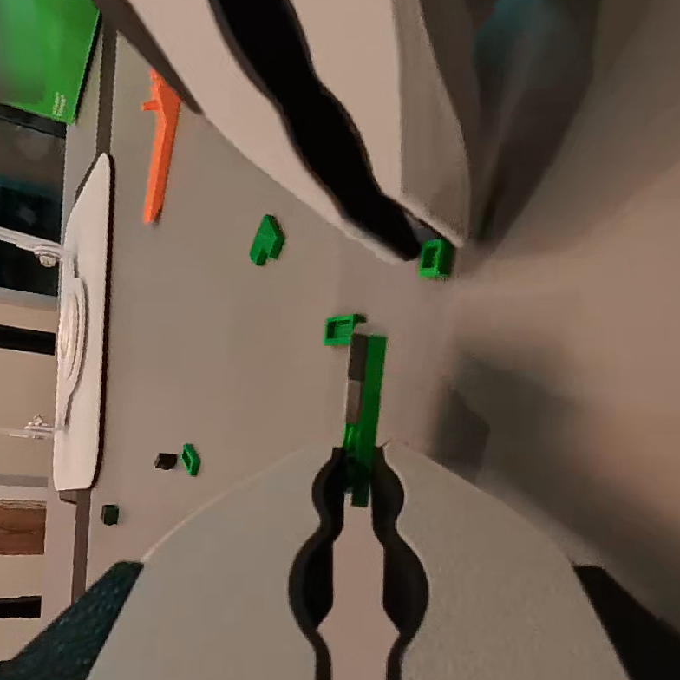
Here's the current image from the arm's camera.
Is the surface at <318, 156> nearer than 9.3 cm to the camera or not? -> no
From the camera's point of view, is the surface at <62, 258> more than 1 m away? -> no
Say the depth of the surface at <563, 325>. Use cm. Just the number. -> 13.3
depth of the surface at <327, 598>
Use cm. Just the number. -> 10.3
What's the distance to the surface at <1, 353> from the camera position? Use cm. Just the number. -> 373.3
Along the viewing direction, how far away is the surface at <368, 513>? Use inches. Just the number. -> 7.0
